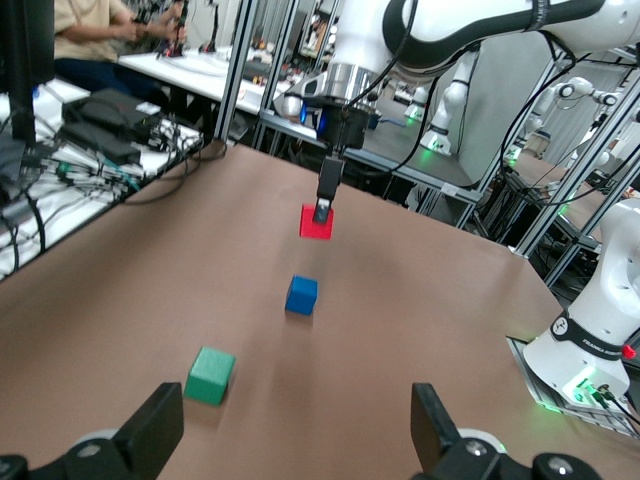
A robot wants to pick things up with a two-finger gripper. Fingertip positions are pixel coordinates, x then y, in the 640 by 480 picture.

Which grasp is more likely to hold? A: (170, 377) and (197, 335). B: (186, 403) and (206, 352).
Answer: B

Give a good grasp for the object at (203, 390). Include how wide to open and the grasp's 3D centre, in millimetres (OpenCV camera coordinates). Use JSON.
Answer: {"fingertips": [[183, 371], [234, 387]], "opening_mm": 71, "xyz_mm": [-155, 184, 524]}

